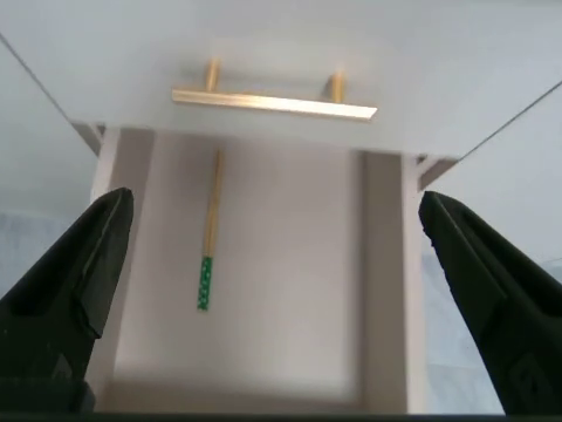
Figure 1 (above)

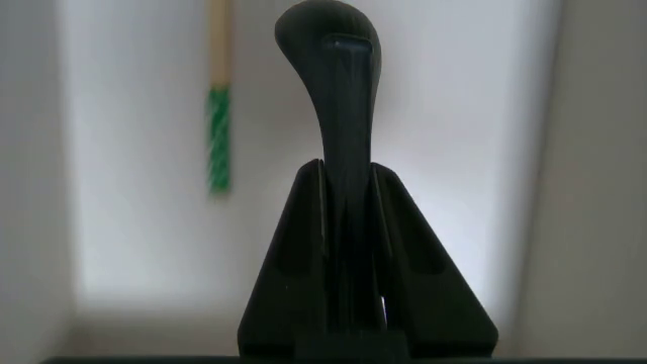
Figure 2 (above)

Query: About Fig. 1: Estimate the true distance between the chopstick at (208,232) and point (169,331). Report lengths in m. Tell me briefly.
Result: The chopstick at (208,232) and point (169,331) are 0.148 m apart.
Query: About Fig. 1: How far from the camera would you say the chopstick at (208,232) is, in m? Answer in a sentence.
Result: The camera is separated from the chopstick at (208,232) by 0.556 m.
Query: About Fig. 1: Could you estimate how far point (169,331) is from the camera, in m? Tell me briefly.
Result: Point (169,331) lies at roughly 0.518 m from the camera.
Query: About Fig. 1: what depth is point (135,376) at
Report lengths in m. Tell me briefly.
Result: The depth at point (135,376) is 0.500 m.
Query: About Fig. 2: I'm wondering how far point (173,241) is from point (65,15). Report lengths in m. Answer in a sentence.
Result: A string stretched from point (65,15) to point (173,241) would measure 0.169 m.
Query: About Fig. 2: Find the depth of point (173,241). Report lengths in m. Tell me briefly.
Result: Point (173,241) appears at a camera distance of 0.236 m.
